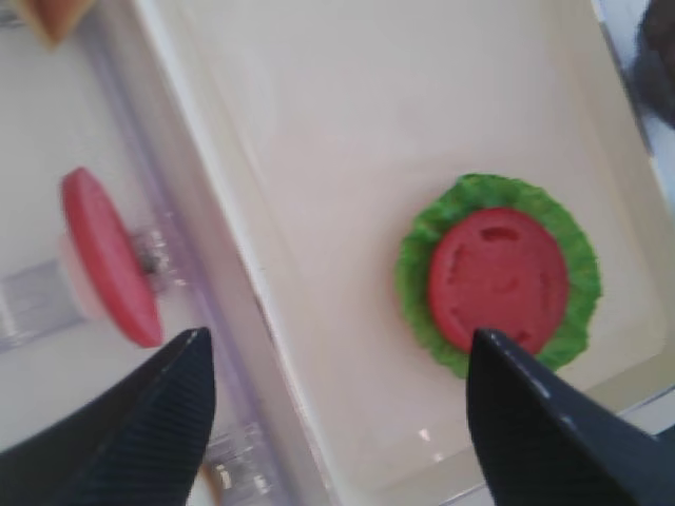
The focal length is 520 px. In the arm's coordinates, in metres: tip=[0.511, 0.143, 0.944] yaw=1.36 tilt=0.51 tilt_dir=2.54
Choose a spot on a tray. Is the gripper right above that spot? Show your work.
Tray: pixel (335, 116)
Where the gripper would land: (276, 310)
Offset right in the picture: about 0.033 m
Offset up in the picture: about 0.108 m
Picture right, in the arm's axes = (cos(yaw), sin(yaw)) = (cos(1.36), sin(1.36)) = (0.209, 0.978)
Picture up, in the arm's axes = (-sin(yaw), cos(yaw)) = (-0.978, 0.209)
Move = offset right * picture right + offset up * picture up = 0.033 * (0.209, 0.978) + 0.108 * (-0.978, 0.209) = (-0.099, 0.055) m
Goal = tip + move = (0.511, 0.143) + (-0.099, 0.055) = (0.412, 0.198) m
Length of the move = sqrt((-0.099)^2 + 0.055^2) = 0.113 m
Lined up (within 0.02 m)? 0.113 >= 0.02, so no
